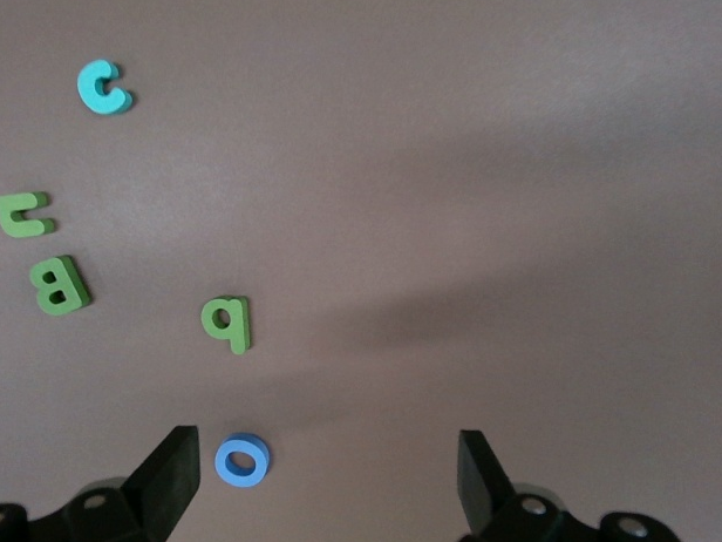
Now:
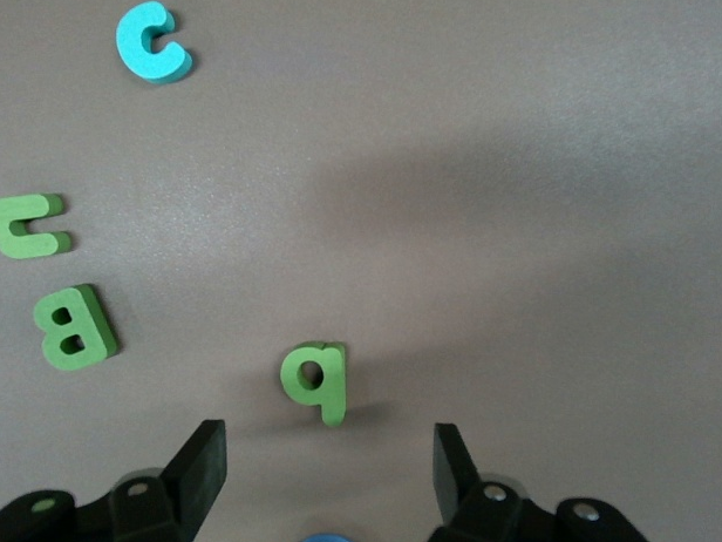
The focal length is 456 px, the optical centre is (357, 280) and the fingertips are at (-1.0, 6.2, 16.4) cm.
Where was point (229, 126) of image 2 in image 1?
[160, 144]
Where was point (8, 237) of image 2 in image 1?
[10, 222]
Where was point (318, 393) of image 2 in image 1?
[227, 331]
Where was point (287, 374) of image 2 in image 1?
[205, 318]
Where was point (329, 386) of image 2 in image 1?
[235, 326]
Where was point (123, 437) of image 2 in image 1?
[96, 363]
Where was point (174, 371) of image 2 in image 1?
[130, 316]
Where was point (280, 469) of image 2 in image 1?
[205, 384]
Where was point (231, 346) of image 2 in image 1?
[168, 298]
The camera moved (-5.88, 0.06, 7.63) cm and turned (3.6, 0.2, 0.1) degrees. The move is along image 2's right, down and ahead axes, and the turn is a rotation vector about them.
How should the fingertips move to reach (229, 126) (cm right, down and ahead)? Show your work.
Same point in image 1: (160, 144)
Lens distortion: small
Without the rotation = (160, 144) rotated by (-3.6, -0.2, -0.1) degrees = (161, 175)
Parallax in x = 161 - 229 = -68 px
Pixels from centre = 161 - 357 = -196 px
Depth = (focal length * move right - pixels from centre * move ahead) / parallax = (456 * (-5.88) - (-196) * 7.63) / (-68) = (-2681.28 - (-1495.48)) / (-68) = -1185.8 / (-68) = 17.4 cm
Right of the camera = (x - centre x) * depth / focal length = (229 - 357) * 17.4 / 456 = -4.9 cm
Down from the camera = (y - centre y) * depth / focal length = (126 - 280) * 17.4 / 456 = -5.9 cm
Offset = (right, down, depth) - fingertips = (-4.9, -5.9, 17.4) - (-1.0, 6.2, 16.4) = (-3.9, -12.1, 1.0) cm
Would closing now pinch that exact spot? no
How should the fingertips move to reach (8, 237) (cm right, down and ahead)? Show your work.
Same point in image 1: (10, 222)
Lens distortion: small
Without the rotation = (10, 222) rotated by (-3.6, -0.2, -0.1) degrees = (9, 251)
Parallax in y = 251 - 237 = 14 px
Pixels from centre = 251 - 280 = -29 px
Depth = (focal length * move down - pixels from centre * move ahead) / parallax = (456 * 0.06 - (-29) * 7.63) / 14 = (27.36 - (-221.27)) / 14 = 248.63 / 14 = 17.8 cm
Right of the camera ~ -13.8 cm
Down from the camera ~ -1.7 cm
Offset = (right, down, depth) - fingertips = (-13.8, -1.7, 17.8) - (-1.0, 6.2, 16.4) = (-12.8, -7.9, 1.4) cm
Would closing now pinch that exact spot? no
